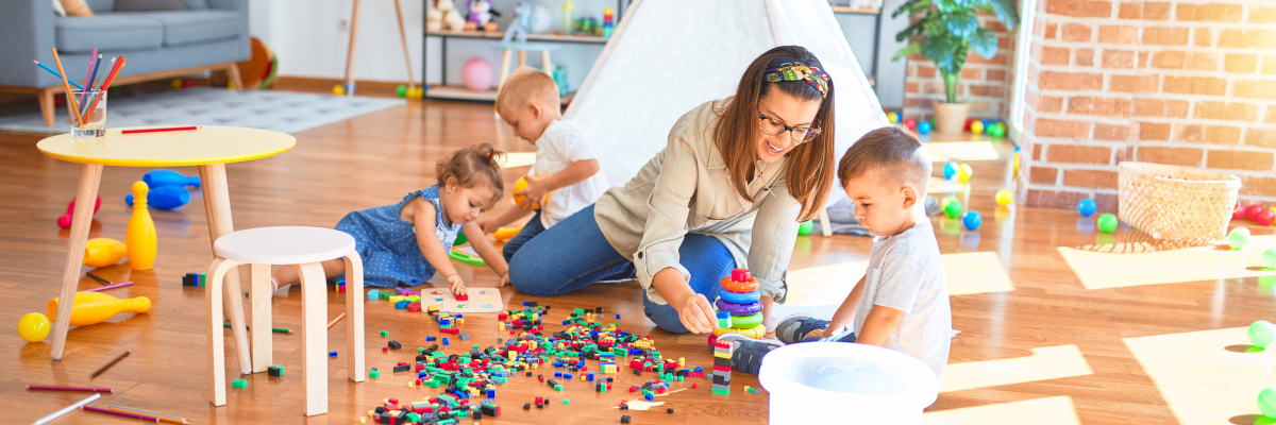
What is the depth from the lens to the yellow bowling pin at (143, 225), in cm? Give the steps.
Edges: (141, 181), (140, 270)
Actual size across the line of sight ~ 22.8 cm
Apparent size = sqrt((141 - 140)**2 + (270 - 181)**2) = 89 px
Focal length ~ 970 px
Depth = focal length * actual size / apparent size = 970 * 22.8 / 89 = 248.5 cm
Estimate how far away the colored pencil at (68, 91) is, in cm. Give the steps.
Edges: (53, 48), (81, 125)
Actual size across the line of sight ~ 16.1 cm
Apparent size = sqrt((81 - 53)**2 + (125 - 48)**2) = 82 px
Depth = focal length * actual size / apparent size = 970 * 16.1 / 82 = 190.5 cm
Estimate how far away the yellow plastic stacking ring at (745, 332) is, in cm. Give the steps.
Edges: (712, 334), (765, 330)
Actual size across the line of sight ~ 11.1 cm
Apparent size = sqrt((765 - 712)**2 + (334 - 330)**2) = 53 px
Depth = focal length * actual size / apparent size = 970 * 11.1 / 53 = 203.2 cm
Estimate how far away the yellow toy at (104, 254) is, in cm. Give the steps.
Edges: (84, 252), (126, 252)
Actual size across the line of sight ~ 10.7 cm
Apparent size = 126 - 84 = 42 px
Depth = focal length * actual size / apparent size = 970 * 10.7 / 42 = 247.1 cm
